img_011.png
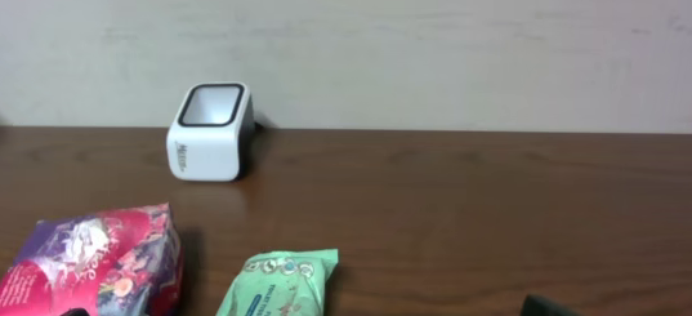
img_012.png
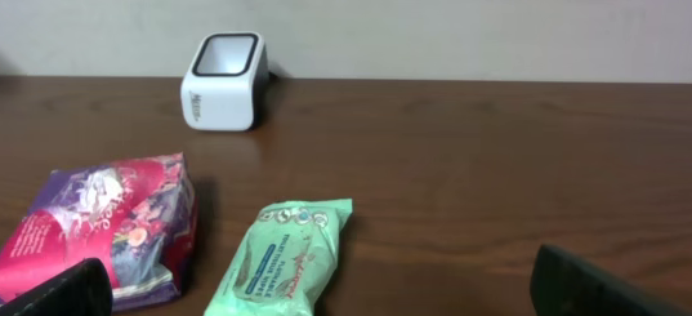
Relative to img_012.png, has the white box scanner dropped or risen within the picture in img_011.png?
dropped
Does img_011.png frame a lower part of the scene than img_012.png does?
no
